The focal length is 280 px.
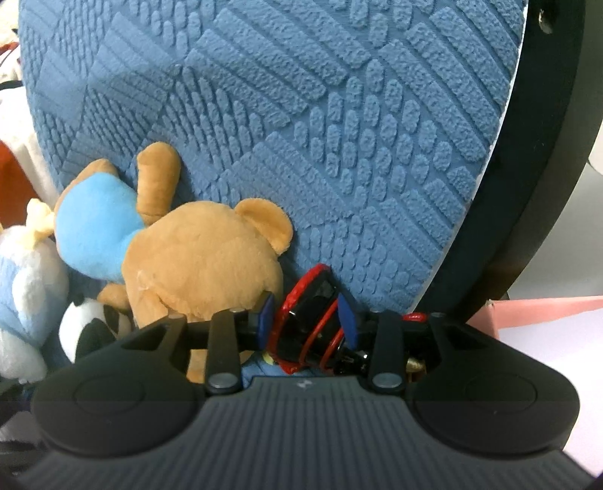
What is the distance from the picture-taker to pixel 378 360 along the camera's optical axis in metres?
0.07

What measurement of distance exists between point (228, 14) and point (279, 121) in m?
0.06

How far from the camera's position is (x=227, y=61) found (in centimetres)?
11.0

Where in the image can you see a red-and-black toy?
(312, 320)

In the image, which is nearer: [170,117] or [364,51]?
[364,51]

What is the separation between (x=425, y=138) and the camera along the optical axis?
0.11m

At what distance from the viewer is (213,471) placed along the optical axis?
0.03 metres

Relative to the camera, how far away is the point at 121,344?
0.07 metres

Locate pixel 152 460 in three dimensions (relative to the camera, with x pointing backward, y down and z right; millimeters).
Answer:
(-32, 38, -27)

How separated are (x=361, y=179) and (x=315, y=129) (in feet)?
0.11

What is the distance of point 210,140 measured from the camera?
0.485 ft

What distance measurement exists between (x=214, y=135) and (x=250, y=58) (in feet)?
0.17

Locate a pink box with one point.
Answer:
[546,332]

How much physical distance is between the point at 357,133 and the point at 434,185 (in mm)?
44

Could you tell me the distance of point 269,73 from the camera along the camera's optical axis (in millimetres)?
110

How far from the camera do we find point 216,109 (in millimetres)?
132

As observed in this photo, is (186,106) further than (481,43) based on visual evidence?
Yes

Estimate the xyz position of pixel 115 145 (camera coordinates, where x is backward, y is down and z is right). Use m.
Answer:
(-0.164, -0.074, -0.143)

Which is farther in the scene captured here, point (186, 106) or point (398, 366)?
point (186, 106)
